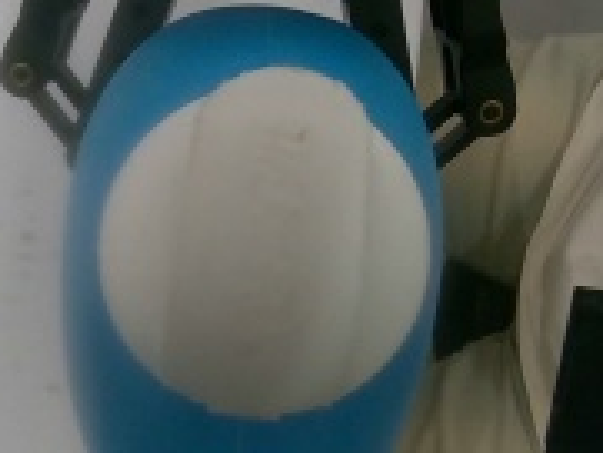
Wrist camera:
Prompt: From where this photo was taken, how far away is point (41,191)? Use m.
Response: 0.348 m

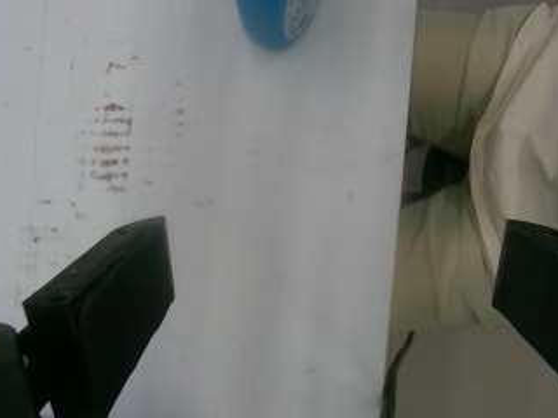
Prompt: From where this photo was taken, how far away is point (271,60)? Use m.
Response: 0.308 m

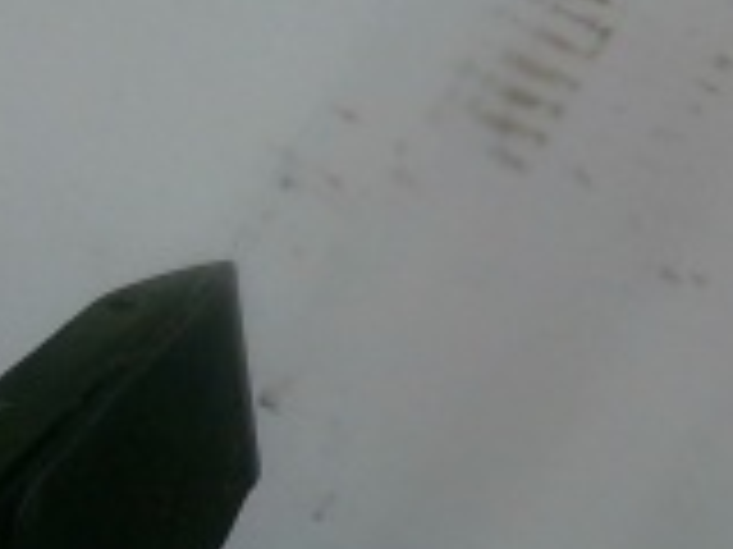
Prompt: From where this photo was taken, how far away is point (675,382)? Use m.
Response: 0.321 m

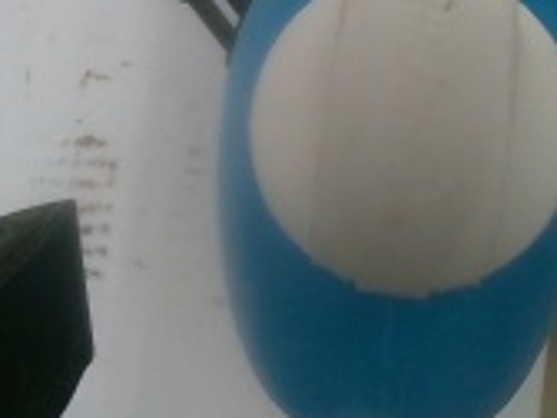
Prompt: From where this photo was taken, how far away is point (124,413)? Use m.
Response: 0.371 m

